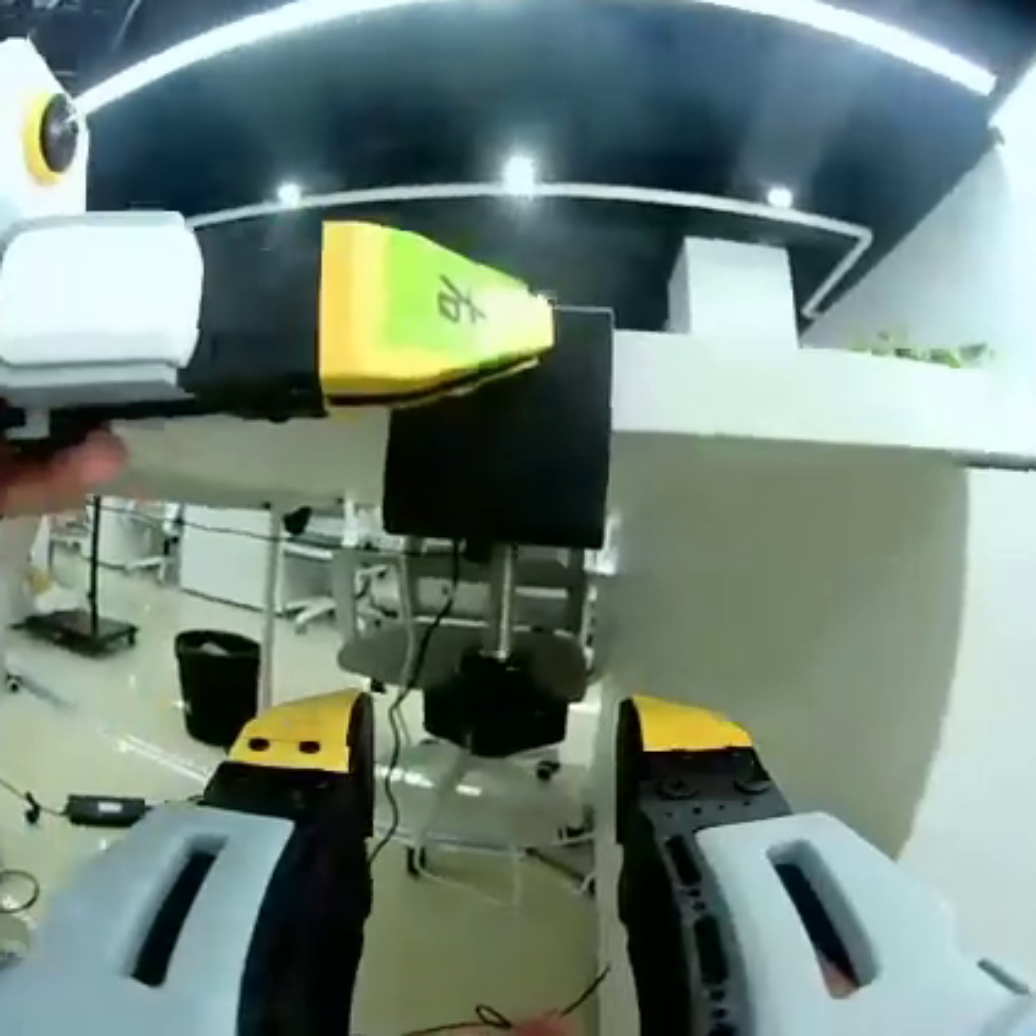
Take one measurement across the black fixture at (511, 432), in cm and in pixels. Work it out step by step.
True span ≈ 4.8 cm
Edge pixels: (389, 432), (610, 432)
Apparent span = 610 - 389 = 221 px
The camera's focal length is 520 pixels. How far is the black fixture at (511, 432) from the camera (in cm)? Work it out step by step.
Distance from the camera = focal length * true span / apparent span = 520 * 4.8 / 221 = 11.3 cm
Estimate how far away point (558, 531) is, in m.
0.11
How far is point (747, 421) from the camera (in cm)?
10.8
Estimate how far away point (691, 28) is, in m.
1.80
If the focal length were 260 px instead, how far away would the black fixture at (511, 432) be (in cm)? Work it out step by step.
Distance from the camera = focal length * true span / apparent span = 260 * 4.8 / 221 = 5.6 cm
